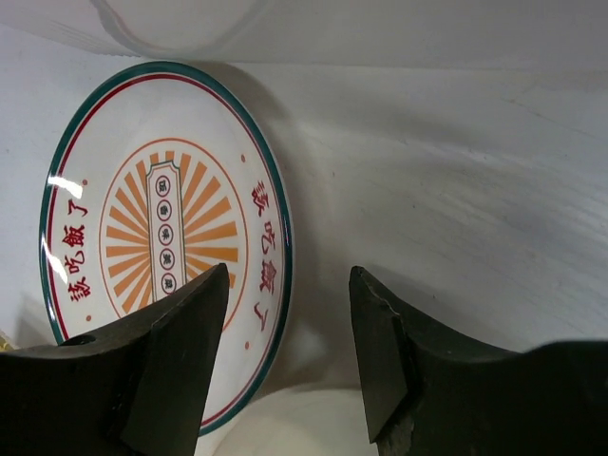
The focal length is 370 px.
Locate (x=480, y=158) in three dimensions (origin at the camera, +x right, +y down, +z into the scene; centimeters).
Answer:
(6.5, -2.8, 13.6)

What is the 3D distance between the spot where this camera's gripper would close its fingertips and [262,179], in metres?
0.046

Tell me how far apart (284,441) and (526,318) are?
0.123 metres

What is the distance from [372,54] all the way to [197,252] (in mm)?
130

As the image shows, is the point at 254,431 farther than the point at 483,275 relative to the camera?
Yes

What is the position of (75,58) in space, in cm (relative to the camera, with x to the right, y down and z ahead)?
(-16.5, -12.6, 26.5)

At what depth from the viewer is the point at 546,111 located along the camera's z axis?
126mm

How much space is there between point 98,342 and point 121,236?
0.587ft

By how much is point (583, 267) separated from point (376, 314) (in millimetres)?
76

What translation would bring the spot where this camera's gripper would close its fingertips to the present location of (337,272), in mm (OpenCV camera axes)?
(21, 0, 16)

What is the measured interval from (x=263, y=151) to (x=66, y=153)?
157mm

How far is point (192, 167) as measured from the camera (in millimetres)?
203

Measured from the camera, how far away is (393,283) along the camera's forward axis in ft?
0.502

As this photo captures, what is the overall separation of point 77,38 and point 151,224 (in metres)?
0.142

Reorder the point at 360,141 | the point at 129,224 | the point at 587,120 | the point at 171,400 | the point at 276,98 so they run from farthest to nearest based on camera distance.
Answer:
the point at 129,224, the point at 276,98, the point at 360,141, the point at 587,120, the point at 171,400

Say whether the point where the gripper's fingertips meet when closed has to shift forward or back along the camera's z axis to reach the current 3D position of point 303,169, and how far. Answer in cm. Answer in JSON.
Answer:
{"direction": "forward", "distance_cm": 2.3}

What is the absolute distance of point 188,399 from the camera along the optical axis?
0.324 ft

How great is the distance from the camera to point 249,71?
0.187m

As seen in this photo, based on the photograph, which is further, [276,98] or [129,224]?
[129,224]

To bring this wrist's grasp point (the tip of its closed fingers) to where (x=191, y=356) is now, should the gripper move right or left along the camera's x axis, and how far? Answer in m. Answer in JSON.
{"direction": "left", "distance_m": 0.024}

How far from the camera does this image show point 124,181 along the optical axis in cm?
23.2

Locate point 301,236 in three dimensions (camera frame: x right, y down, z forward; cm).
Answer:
(-0.1, 0.1, 17.4)

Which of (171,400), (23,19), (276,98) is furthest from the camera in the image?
(23,19)

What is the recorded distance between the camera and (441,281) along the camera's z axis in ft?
0.471

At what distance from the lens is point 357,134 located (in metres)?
0.160

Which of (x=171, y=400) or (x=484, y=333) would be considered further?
(x=484, y=333)

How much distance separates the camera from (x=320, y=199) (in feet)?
0.554
